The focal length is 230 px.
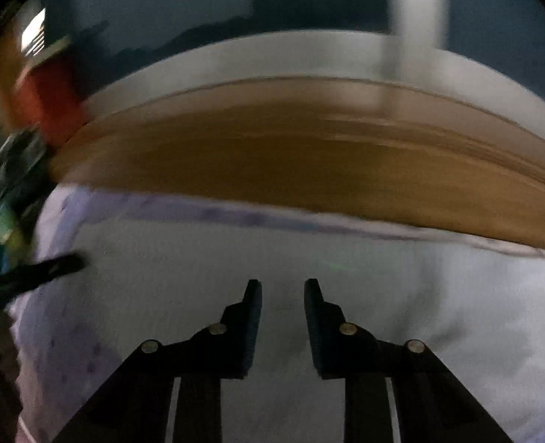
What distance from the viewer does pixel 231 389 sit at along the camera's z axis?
0.344 ft

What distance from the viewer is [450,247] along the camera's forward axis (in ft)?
0.426

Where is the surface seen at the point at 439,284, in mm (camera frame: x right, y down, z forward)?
(110, 42, 116)

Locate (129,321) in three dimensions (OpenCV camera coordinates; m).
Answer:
(-0.112, 0.077, 0.139)

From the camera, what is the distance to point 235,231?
0.171 meters

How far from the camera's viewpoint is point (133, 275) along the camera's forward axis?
0.534 feet

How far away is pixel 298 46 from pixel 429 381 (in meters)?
0.265

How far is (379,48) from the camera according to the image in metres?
0.152

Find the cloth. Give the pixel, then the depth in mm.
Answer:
[406,293], 119 mm

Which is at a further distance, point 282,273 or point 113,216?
point 113,216

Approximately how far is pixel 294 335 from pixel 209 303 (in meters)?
0.059

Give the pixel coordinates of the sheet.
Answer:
(54, 330)

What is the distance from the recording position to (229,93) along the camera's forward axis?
21.0cm

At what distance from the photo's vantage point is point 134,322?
13.9 centimetres

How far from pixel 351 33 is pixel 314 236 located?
194mm

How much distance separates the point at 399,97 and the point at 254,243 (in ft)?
0.582

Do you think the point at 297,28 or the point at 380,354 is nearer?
the point at 380,354

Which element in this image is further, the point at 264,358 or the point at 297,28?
the point at 297,28

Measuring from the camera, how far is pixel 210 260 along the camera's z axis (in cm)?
15.8

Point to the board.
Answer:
(295, 156)
